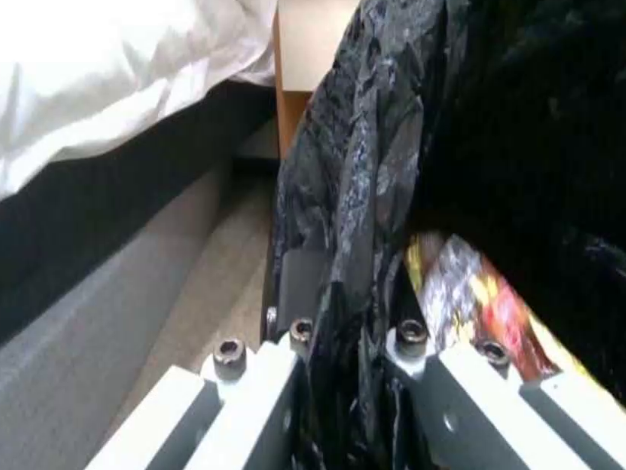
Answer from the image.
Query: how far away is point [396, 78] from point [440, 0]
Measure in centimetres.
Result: ~2.6 centimetres
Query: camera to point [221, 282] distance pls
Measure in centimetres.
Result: ~75.8 centimetres
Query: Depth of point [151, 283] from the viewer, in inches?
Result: ~23.0 inches
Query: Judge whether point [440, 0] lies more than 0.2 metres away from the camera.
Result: no
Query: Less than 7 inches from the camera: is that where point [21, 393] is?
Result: no
